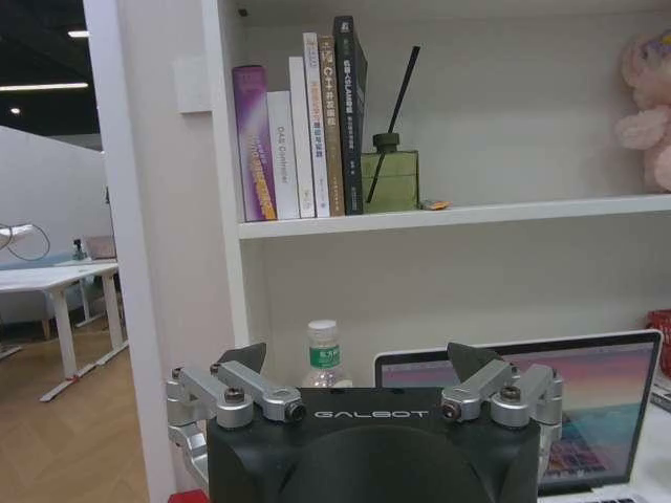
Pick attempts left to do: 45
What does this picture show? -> A black and silver robot gripper faces a white shelving unit with books, a green bottle and a pink plush toy on the shelf, and a laptop and a plastic bottle below.
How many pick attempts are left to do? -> There are 45 pick attempts left to do.
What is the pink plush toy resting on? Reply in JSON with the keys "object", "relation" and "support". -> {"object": "pink plush toy", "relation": "on", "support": "white shelf"}
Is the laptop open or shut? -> The laptop is open.
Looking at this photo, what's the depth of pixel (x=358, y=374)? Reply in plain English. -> Approximately 78.3 centimeters.
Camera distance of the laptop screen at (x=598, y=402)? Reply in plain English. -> Its depth is about 43.7 centimeters.
